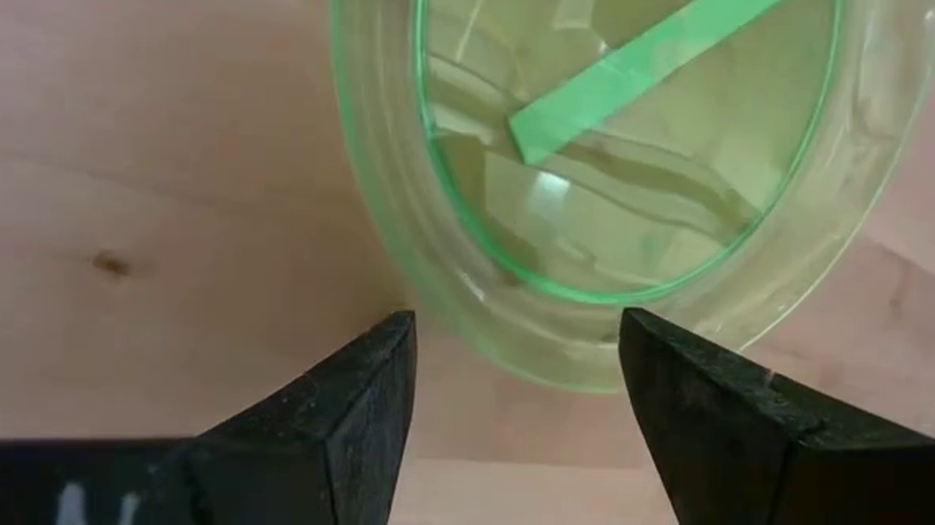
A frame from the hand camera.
In the gripper's camera frame, the direction toward the small translucent green plate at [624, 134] is up.
Horizontally, the small translucent green plate is offset from the gripper to the right.
